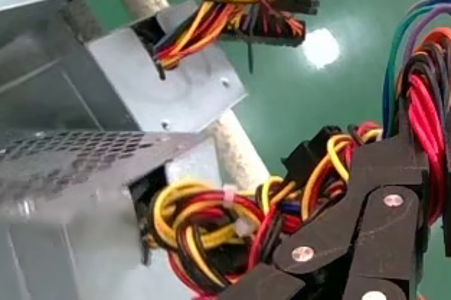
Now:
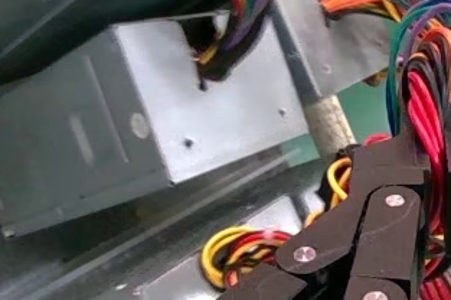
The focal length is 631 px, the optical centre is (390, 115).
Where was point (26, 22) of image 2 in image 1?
out of view
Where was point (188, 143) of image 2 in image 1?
out of view
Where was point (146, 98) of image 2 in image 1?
out of view
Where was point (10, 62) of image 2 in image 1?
out of view
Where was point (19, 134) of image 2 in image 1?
out of view
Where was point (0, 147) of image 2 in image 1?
out of view
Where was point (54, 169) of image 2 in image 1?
out of view
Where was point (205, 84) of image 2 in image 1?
out of view
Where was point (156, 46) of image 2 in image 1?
out of view
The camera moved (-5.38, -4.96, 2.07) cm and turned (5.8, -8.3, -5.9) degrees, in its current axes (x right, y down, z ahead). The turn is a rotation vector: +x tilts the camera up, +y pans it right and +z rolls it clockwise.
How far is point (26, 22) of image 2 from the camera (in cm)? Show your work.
In image 1: out of view, so can't triangulate
Depth by eye ≈ 25.2 cm
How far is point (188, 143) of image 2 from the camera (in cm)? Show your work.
In image 1: out of view, so can't triangulate
Depth by eye ≈ 24.7 cm
